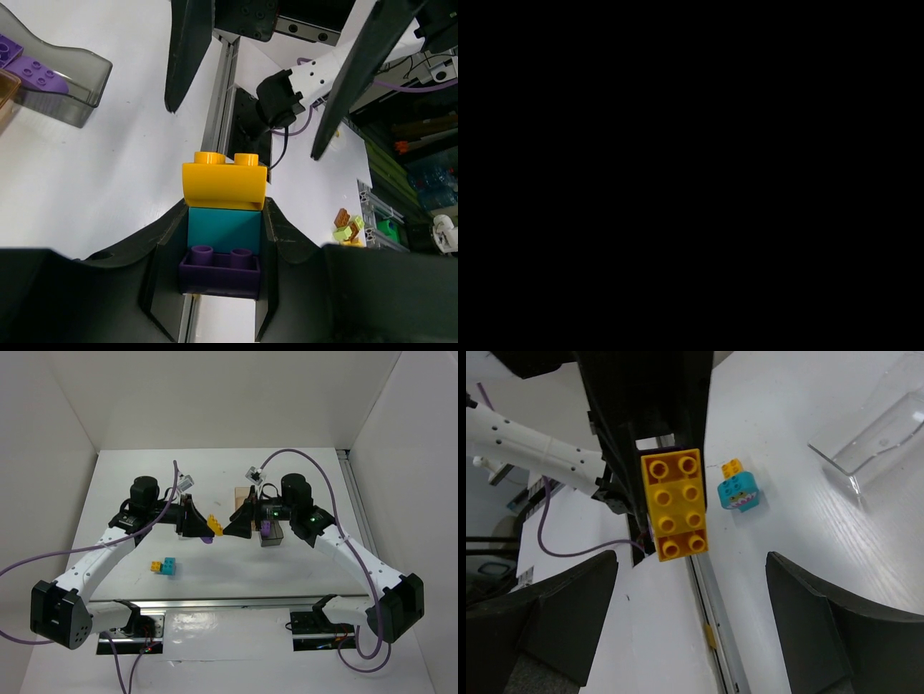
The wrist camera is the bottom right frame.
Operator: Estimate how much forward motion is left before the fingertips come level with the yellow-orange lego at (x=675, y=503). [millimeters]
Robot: 27
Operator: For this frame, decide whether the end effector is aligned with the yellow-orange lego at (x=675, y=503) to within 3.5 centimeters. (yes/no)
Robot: Yes.
